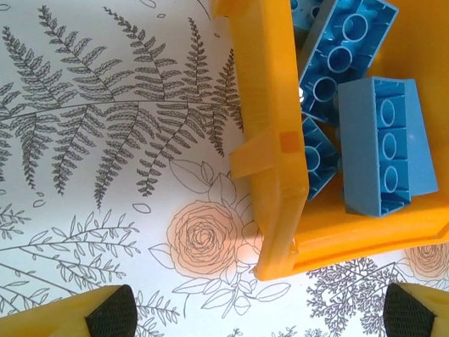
1. Sideways bump of the blue brick at column 353, row 23 with the gripper: leading edge is left or right, camera view?
right
2. The blue brick at column 353, row 23 should sit in the middle of the final image. Adding canvas is not allowed, only trimming: which side, right or left?
left
